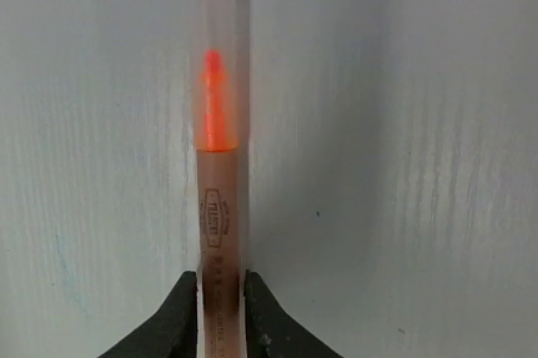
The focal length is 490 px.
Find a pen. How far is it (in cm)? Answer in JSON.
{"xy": [214, 59], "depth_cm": 13.5}
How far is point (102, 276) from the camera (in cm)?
16.5
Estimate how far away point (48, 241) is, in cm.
16.6
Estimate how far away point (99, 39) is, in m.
0.141
